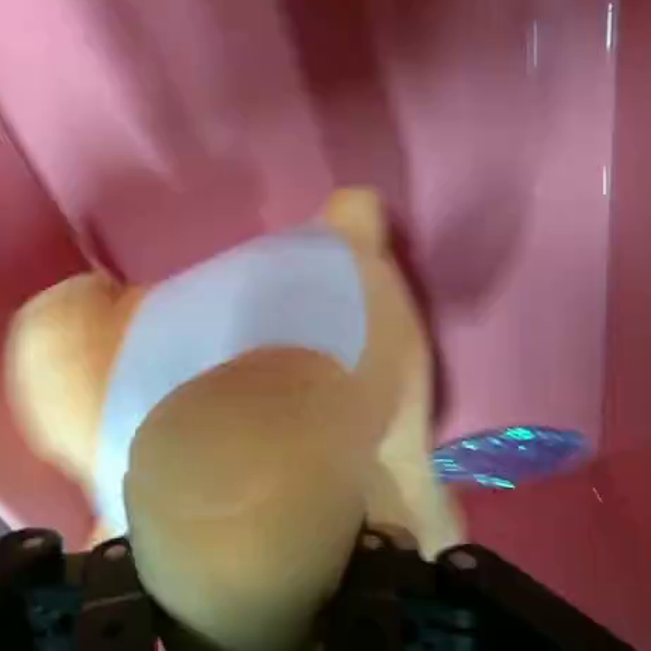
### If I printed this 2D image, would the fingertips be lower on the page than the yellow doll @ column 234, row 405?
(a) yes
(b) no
a

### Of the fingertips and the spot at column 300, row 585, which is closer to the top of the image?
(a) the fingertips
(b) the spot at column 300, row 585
a

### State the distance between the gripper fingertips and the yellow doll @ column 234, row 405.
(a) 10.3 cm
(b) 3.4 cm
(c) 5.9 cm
c

